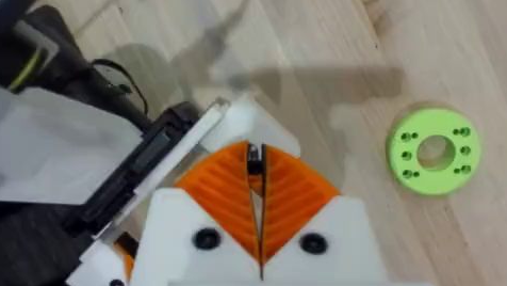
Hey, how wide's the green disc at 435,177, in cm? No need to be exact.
9 cm
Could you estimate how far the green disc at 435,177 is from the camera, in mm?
396 mm
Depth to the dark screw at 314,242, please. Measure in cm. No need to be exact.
13 cm
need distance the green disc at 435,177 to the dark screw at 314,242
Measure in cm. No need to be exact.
32 cm
